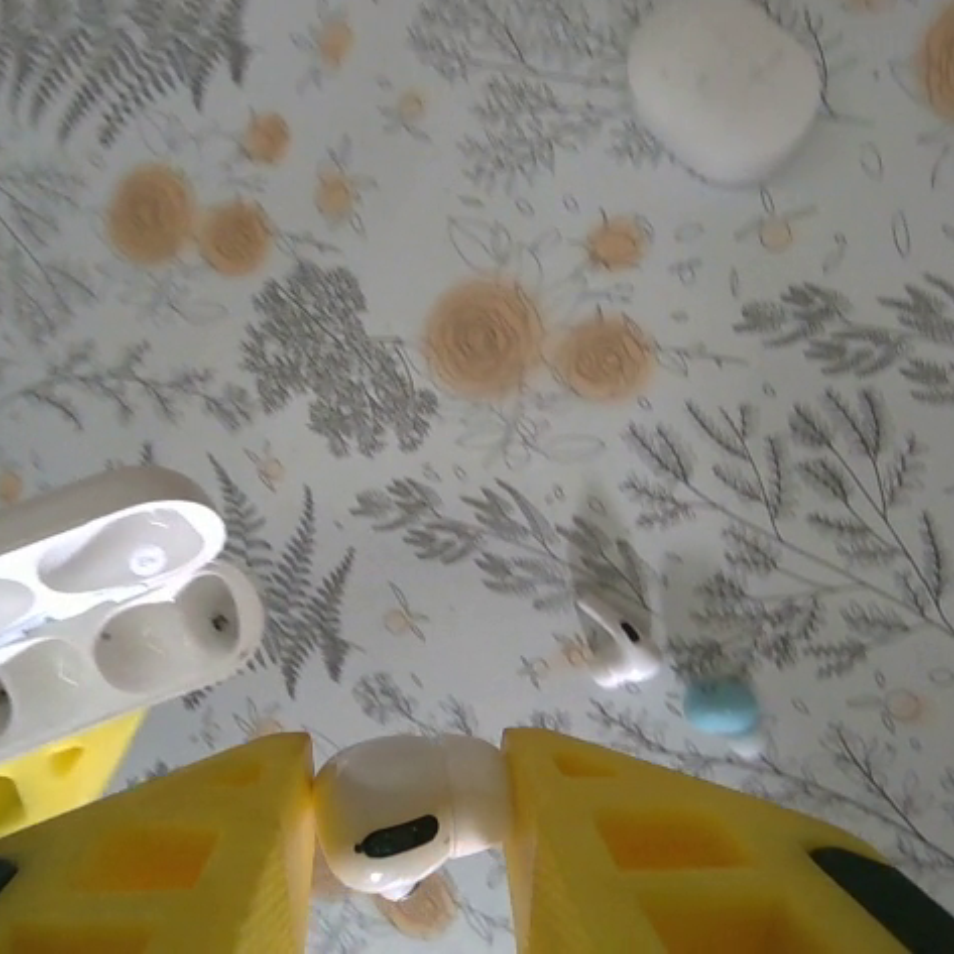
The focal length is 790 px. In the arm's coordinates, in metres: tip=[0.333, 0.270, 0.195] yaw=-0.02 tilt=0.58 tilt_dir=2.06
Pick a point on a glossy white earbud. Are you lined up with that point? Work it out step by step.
Glossy white earbud: at (424, 817)
Spot straight below the gripper: (409, 769)
Offset right in the image ≈ 0.005 m
Offset up in the image ≈ -0.002 m
Image right, in the arm's axes = (cos(yaw), sin(yaw)) = (cos(-0.02), sin(-0.02)) = (1.000, -0.020)
Image up, in the arm's axes = (-sin(yaw), cos(yaw)) = (0.020, 1.000)
Move = offset right × image right + offset up × image up = 0.005 × (1.000, -0.020) + (-0.002) × (0.020, 1.000) = (0.005, -0.002) m
New position = tip + move = (0.333, 0.270) + (0.005, -0.002) = (0.338, 0.268) m
Length of the move = √(0.005² + (-0.002)²) = 0.005 m
Lined up (within 0.02 m)? 0.005 < 0.02, so yes
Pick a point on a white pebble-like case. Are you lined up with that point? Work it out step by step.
White pebble-like case: at (725, 83)
Spot straight below the gripper: (409, 769)
Offset right in the image ≈ 0.054 m
Offset up in the image ≈ 0.154 m
Image right, in the arm's axes = (cos(yaw), sin(yaw)) = (cos(-0.02), sin(-0.02)) = (1.000, -0.020)
Image up, in the arm's axes = (-sin(yaw), cos(yaw)) = (0.020, 1.000)
Move = offset right × image right + offset up × image up = 0.054 × (1.000, -0.020) + 0.154 × (0.020, 1.000) = (0.057, 0.153) m
New position = tip + move = (0.333, 0.270) + (0.057, 0.153) = (0.390, 0.423) m
Length of the move = √(0.057² + 0.153²) = 0.163 m
Lined up (within 0.02 m)? 0.163 ≥ 0.02, so no
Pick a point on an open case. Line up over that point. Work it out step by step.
Open case: at (51, 628)
Spot straight below the gripper: (409, 769)
Offset right in the image ≈ -0.067 m
Offset up in the image ≈ 0.013 m
Image right, in the arm's axes = (cos(yaw), sin(yaw)) = (cos(-0.02), sin(-0.02)) = (1.000, -0.020)
Image up, in the arm's axes = (-sin(yaw), cos(yaw)) = (0.020, 1.000)
Move = offset right × image right + offset up × image up = -0.067 × (1.000, -0.020) + 0.013 × (0.020, 1.000) = (-0.067, 0.014) m
New position = tip + move = (0.333, 0.270) + (-0.067, 0.014) = (0.266, 0.284) m
Length of the move = √((-0.067)² + 0.014²) = 0.068 m
Lined up before the move (within 0.02 m)? 0.068 ≥ 0.02, so no
